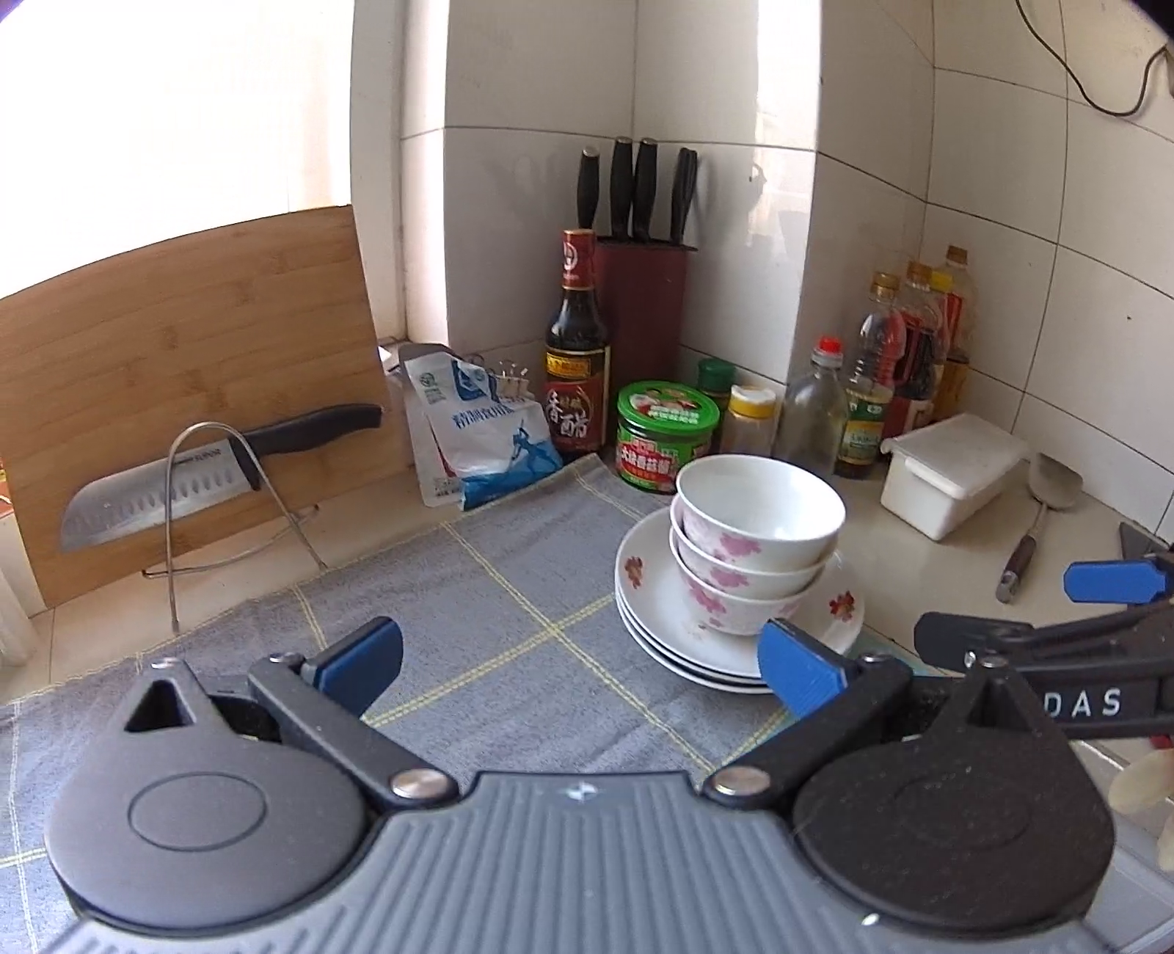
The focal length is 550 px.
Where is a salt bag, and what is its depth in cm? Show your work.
Pixel: (495, 442)
Endpoints: (461, 360), (515, 489)
Size in pixels = sqrt((515 - 461)^2 + (489 - 360)^2) = 140 px
Physical size ≈ 13.3 cm
Depth = focal length * physical size / size in pixels = 550 * 13.3 / 140 = 52.2 cm
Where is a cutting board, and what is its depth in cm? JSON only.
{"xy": [246, 326], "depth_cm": 36.4}
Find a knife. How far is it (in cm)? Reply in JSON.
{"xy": [119, 505], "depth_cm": 30.3}
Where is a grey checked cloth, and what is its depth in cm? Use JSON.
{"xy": [523, 671], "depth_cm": 34.9}
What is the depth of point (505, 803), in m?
0.053
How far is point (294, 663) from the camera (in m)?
0.095
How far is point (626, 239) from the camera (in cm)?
55.7
